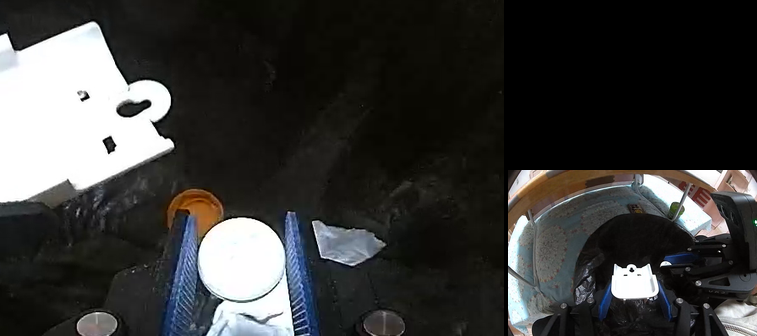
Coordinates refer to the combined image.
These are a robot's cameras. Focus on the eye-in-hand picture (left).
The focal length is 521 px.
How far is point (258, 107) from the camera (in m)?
0.233
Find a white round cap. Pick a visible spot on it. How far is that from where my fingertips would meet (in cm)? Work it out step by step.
Where the fingertips would meet: pixel (254, 248), depth ≈ 12.9 cm
White round cap: pixel (241, 260), depth ≈ 11.8 cm
Forward = object depth − fingertip depth = 11.8 − 12.9 = -1.1 cm
Right of the fingertips ≈ -0.3 cm
Down from the fingertips ≈ 0.0 cm
Total distance = √(forward² + right² + down²) = √((-1.1)² + (-0.3)² + 0.0²) = 1.1 cm
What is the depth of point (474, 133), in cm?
14.6
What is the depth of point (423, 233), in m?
0.188
